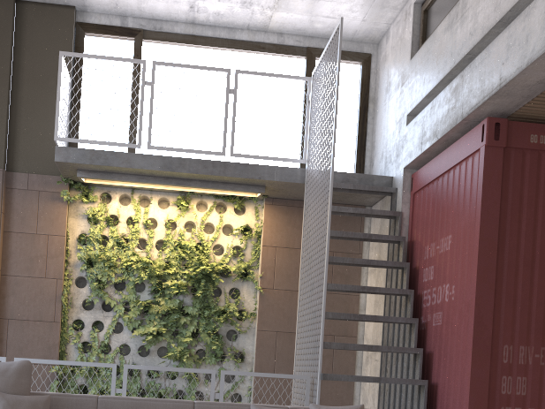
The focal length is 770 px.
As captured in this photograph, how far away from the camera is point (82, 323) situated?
9.19 metres

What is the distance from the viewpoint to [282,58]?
1002cm

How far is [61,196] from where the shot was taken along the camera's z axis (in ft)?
29.7

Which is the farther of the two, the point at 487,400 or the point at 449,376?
the point at 449,376

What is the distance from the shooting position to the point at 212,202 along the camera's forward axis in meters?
9.52

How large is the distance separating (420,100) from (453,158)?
3.65 feet

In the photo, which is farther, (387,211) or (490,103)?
(387,211)

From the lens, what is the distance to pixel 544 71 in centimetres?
588

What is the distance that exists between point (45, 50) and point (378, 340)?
16.7 ft

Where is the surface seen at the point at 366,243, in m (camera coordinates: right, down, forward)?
(1.13, 0.47, 9.52)

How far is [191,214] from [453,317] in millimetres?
3781

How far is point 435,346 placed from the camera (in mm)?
7174

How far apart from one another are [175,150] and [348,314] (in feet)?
8.76

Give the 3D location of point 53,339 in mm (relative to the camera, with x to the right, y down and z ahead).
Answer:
(-2539, 1531, 8795)

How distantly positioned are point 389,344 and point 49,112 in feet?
15.5

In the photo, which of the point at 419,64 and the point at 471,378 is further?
the point at 419,64

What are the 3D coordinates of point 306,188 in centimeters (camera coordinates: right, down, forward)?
(36, -16, 847)

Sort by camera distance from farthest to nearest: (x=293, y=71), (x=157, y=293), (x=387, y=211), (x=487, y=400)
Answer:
1. (x=293, y=71)
2. (x=157, y=293)
3. (x=387, y=211)
4. (x=487, y=400)

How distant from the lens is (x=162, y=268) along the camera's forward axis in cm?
921

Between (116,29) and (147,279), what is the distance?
299cm

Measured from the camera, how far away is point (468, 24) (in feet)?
23.3

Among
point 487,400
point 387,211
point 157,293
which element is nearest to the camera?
point 487,400

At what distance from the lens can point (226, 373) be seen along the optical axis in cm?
695
